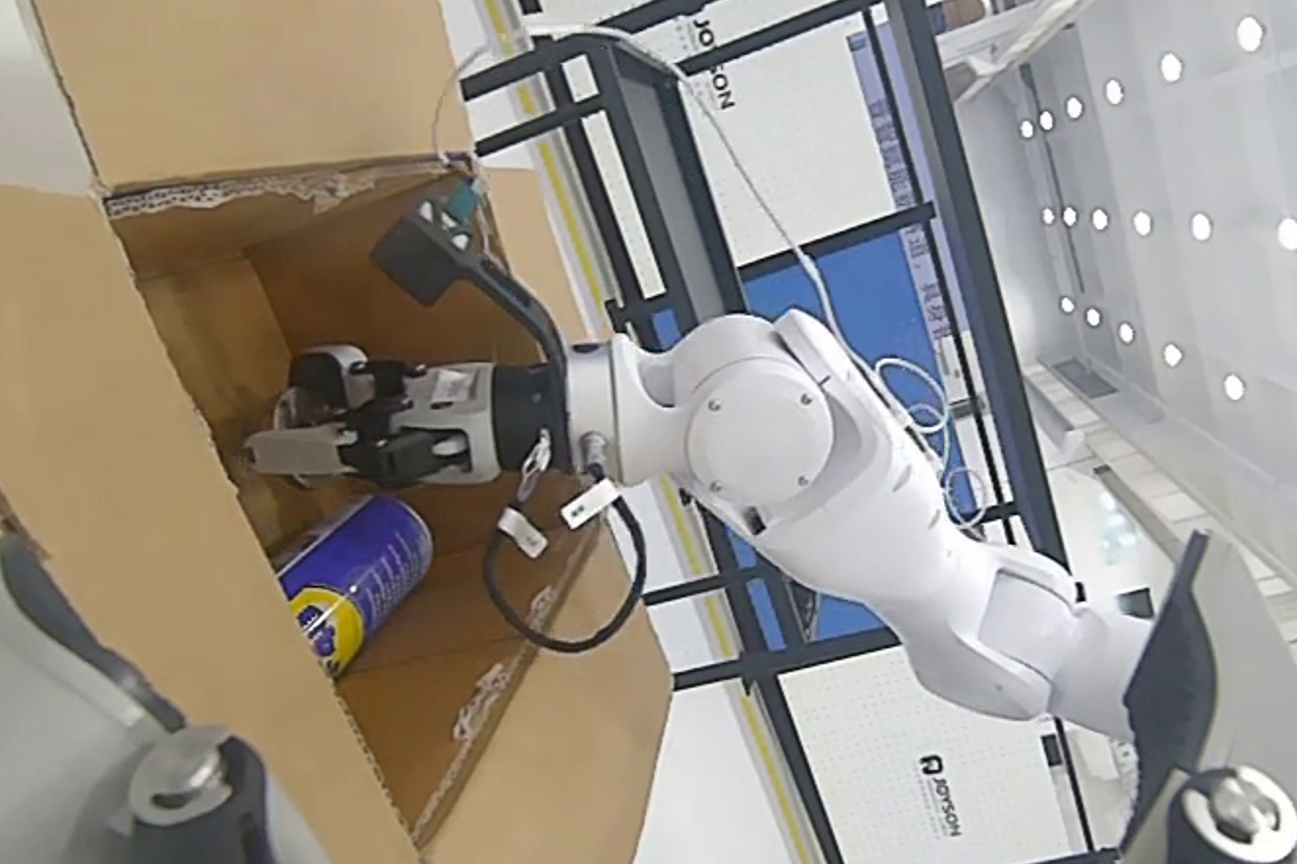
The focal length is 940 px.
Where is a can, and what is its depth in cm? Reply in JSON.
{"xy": [347, 576], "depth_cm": 47.4}
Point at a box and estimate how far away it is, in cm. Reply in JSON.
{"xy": [234, 16], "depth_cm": 32.0}
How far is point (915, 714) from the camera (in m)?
3.517
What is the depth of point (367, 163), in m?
0.407
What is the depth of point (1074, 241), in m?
6.256
